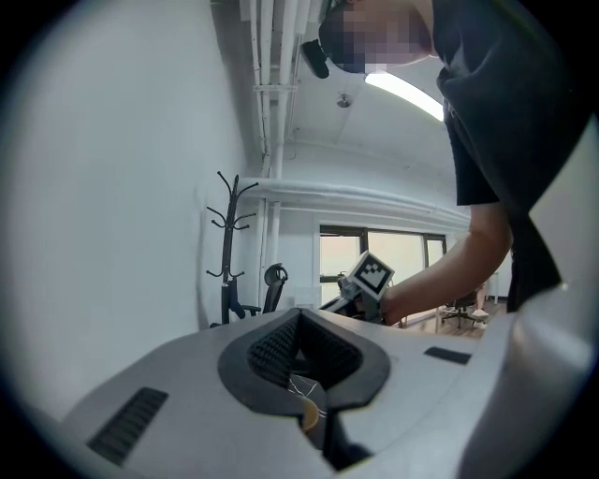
The camera sees the point at 316,234 at a depth of two hundred thirteen centimetres.
Between the point at 394,167 and the point at 230,216, the object deeper in the scene is the point at 394,167.
From where the picture was taken, the point at 352,216 is about two hundred thirty-two centimetres away.
By my estimate, the point at 368,208 is two hundred fourteen centimetres from the camera.
A string stretched from the point at 230,216 to the point at 395,238 would measure two hundred ninety-nine centimetres.
The camera sees the point at 395,238 at a depth of two hundred sixty centimetres.
The point at 352,216 and the point at 368,208 are thirty centimetres apart.
